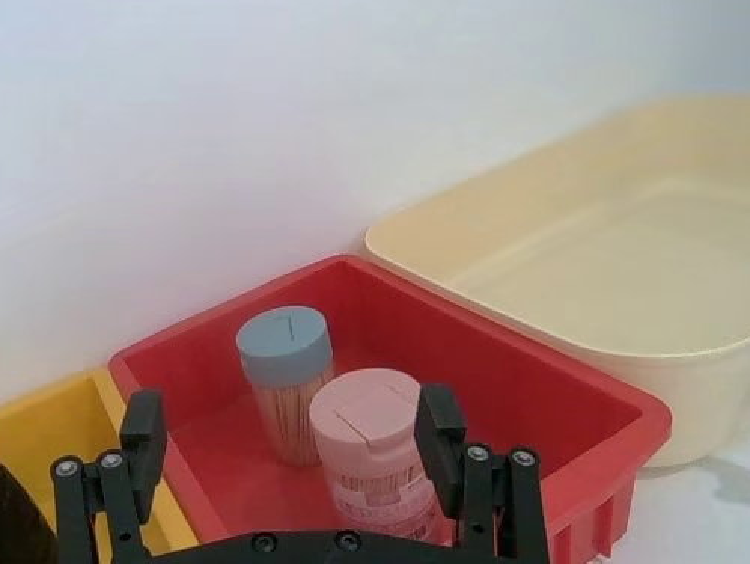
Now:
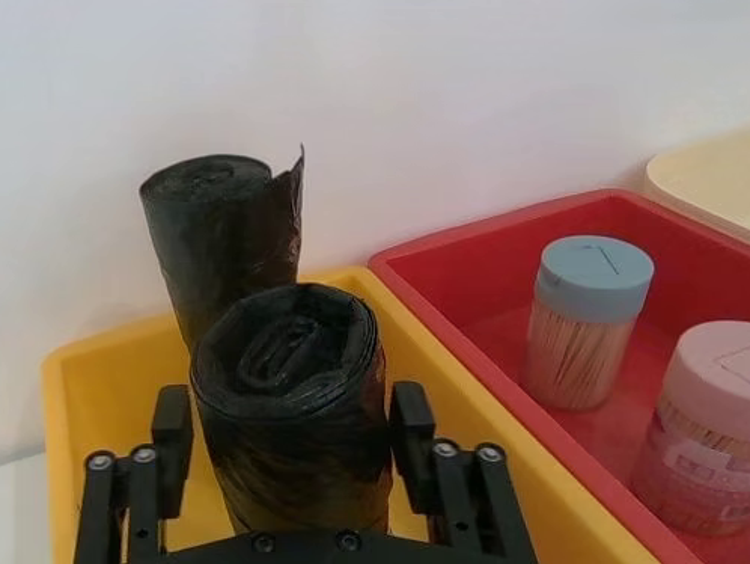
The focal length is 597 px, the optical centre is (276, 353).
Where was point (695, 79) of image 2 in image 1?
[389, 153]
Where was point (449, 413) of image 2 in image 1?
hidden
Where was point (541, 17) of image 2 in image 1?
[213, 129]
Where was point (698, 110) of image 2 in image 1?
[405, 177]
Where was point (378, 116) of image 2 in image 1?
[83, 234]
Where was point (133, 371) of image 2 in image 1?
out of view
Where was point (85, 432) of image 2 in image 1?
out of view
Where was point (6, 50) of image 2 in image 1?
out of view
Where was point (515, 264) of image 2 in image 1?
hidden
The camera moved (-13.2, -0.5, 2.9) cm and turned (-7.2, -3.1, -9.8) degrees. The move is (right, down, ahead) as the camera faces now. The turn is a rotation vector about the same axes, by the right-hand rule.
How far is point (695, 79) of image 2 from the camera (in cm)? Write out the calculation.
Match in image 1: (389, 153)
Lens distortion: small
Corrected for the turn = (389, 153) rotated by (7.2, 3.1, 9.8) degrees = (471, 89)
Disparity in x = 471 - 695 = -224 px
Pixels from centre = 471 - 276 = 195 px
Depth = (focal length * move right - pixels from centre * move ahead) / disparity = (597 * (-13.2) - 195 * 2.9) / (-224) = (-7880.4 - 565.5) / (-224) = -8445.9 / (-224) = 37.7 cm
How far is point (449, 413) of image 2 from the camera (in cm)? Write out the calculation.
Match in image 1: hidden, so can't triangulate
Depth by eye: about 26.5 cm
